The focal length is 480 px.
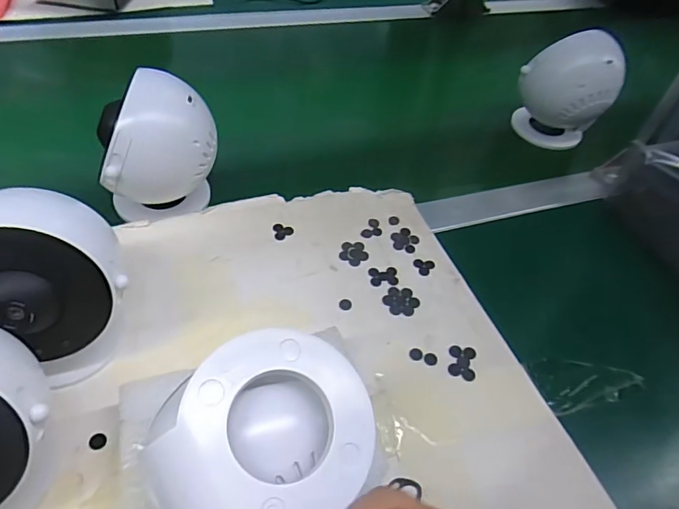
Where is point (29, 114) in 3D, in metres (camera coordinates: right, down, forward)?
(-0.730, -0.329, 1.136)

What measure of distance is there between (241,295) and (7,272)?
0.546 ft

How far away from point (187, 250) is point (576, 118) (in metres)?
0.45

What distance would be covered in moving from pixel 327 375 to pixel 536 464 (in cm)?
19.5

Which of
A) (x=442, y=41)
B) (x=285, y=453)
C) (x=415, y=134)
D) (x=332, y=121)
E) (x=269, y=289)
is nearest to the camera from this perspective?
(x=285, y=453)

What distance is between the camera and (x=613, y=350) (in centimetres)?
53.2

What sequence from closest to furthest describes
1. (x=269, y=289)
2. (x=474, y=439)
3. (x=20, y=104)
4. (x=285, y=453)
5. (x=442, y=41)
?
1. (x=285, y=453)
2. (x=474, y=439)
3. (x=269, y=289)
4. (x=442, y=41)
5. (x=20, y=104)

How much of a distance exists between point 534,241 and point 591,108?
7.38 inches

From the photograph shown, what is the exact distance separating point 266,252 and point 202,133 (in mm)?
113

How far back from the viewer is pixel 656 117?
0.52m

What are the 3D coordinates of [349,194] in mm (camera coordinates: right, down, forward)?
(10, -59, 479)

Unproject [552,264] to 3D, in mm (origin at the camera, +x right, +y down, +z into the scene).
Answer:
(275, 12, 622)

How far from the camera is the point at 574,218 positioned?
0.58 m

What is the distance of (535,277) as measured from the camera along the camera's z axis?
0.65 metres

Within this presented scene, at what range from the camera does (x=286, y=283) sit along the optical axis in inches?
16.09

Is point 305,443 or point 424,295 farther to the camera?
point 424,295

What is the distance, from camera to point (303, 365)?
0.736 ft

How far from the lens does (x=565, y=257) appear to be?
0.60 meters

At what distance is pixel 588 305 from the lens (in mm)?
569

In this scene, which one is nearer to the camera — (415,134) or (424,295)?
(424,295)

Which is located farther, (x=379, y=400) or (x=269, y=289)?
(x=269, y=289)

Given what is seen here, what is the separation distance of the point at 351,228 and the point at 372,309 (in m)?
0.09

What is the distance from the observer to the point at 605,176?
55.2 cm
